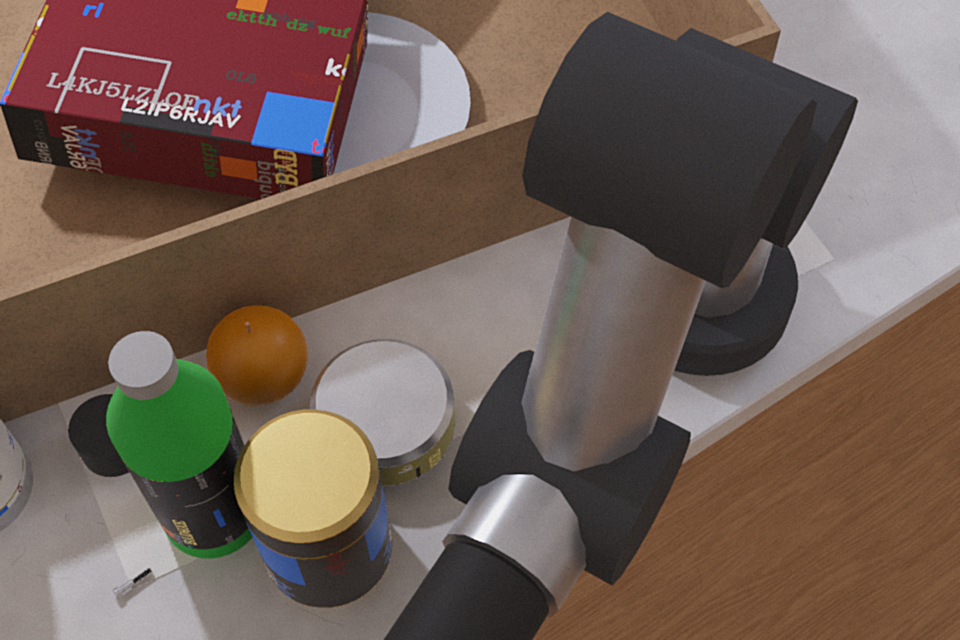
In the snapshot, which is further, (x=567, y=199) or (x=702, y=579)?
(x=702, y=579)

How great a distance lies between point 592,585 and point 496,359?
0.723 m

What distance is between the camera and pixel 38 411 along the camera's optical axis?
826 millimetres

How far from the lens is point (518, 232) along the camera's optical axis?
883 millimetres

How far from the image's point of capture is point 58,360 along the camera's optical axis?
2.597ft

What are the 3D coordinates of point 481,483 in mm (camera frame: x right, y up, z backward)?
(1, -81, -664)

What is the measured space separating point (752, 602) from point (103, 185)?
2.951 feet

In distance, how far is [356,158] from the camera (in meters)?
0.912

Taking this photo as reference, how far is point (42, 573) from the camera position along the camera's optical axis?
0.773 meters

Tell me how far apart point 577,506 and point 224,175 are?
350mm

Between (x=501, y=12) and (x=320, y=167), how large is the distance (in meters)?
0.226

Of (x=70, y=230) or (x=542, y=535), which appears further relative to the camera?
(x=70, y=230)

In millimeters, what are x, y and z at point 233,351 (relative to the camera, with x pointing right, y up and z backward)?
(-144, -18, -784)

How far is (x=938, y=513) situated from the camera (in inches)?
60.53

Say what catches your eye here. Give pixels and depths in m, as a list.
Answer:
- bolt [130,583]: 0.763 m

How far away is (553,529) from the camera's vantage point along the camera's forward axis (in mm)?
640

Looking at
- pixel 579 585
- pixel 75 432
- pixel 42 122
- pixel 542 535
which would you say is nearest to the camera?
pixel 542 535

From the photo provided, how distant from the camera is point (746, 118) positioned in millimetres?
527
